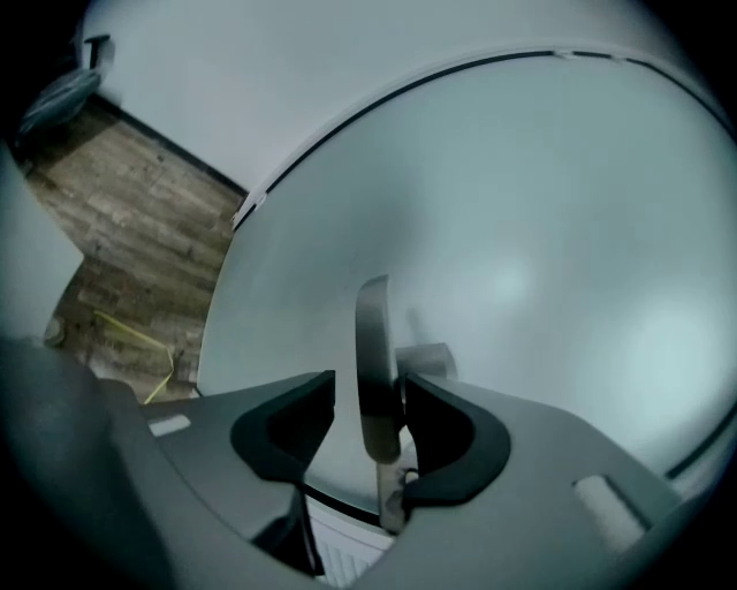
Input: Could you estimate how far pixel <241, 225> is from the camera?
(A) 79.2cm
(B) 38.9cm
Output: (A)
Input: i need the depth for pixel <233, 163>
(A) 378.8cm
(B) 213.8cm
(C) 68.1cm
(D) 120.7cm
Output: (C)
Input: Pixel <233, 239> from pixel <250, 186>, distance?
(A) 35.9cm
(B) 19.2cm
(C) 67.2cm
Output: (A)
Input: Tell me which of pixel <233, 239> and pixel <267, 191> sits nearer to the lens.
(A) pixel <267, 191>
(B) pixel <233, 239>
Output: (A)
